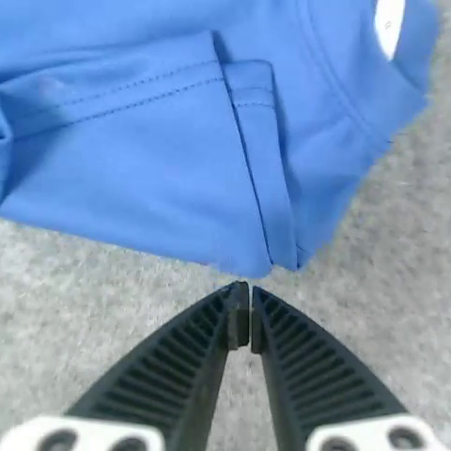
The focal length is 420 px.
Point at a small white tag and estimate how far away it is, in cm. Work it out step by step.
Pixel: (389, 23)
Edges: (374, 28), (401, 30)
Apparent span = √((401 − 374)² + (30 − 28)²) = 27 px
True span ≈ 1.0 cm
Distance = focal length × true span ÷ apparent span = 420 × 1.0 ÷ 27 = 15.6 cm
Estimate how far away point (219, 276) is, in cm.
18.0
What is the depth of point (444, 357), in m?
0.209
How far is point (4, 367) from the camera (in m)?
0.170
